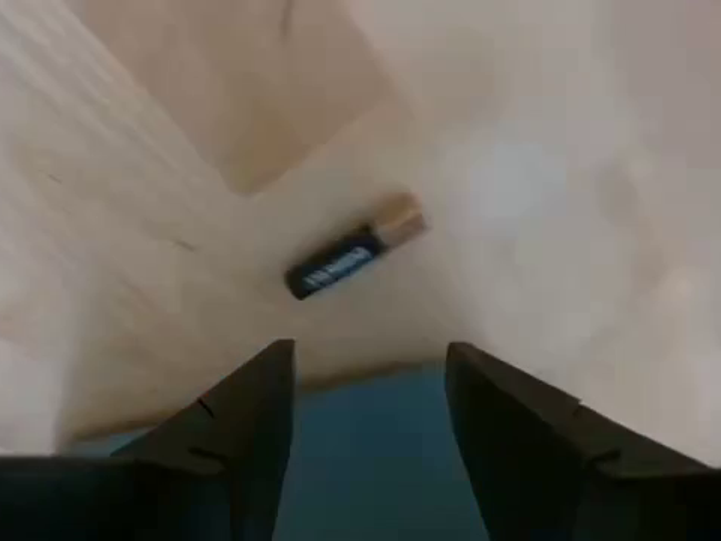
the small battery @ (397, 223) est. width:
0.010m
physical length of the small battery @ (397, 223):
0.045m
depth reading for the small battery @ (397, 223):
0.138m
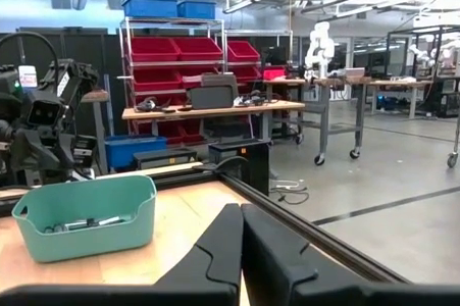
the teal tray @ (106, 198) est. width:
0.185m
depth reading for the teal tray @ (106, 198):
0.585m
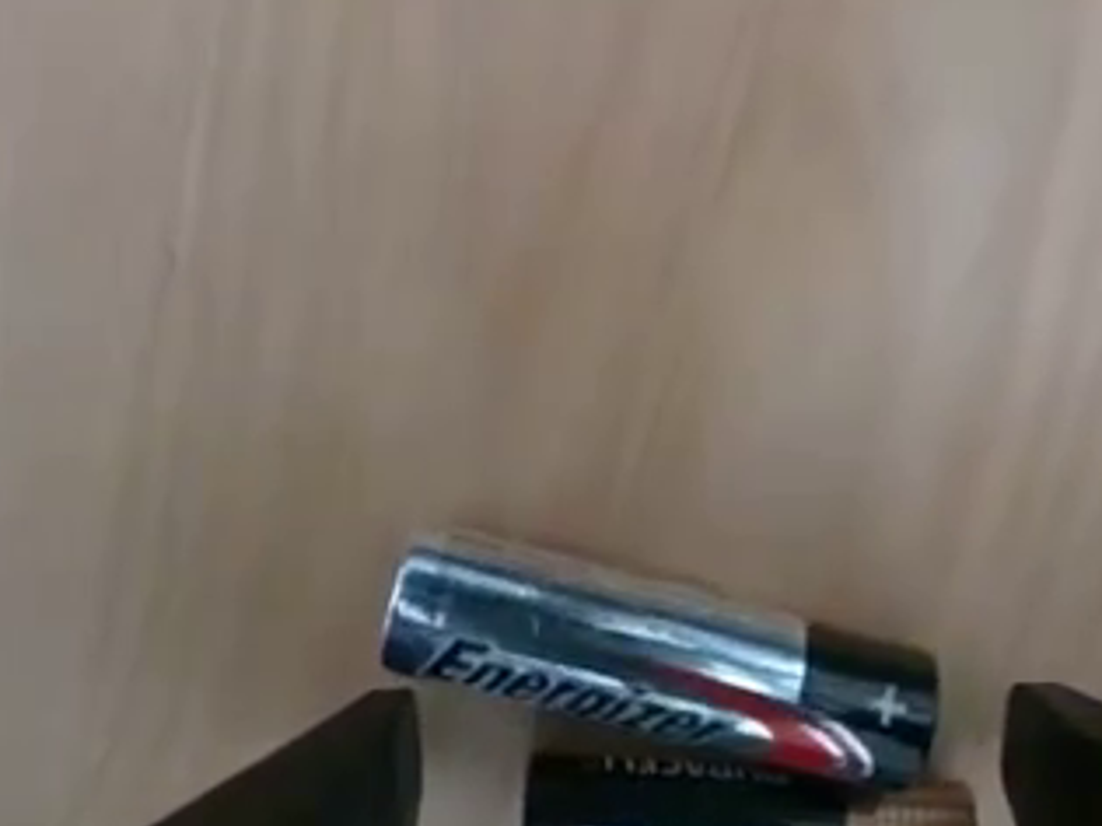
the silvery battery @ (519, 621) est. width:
0.012m
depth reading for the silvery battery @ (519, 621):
0.090m
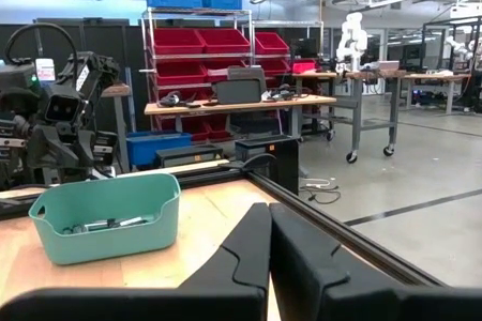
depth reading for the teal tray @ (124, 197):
0.583m
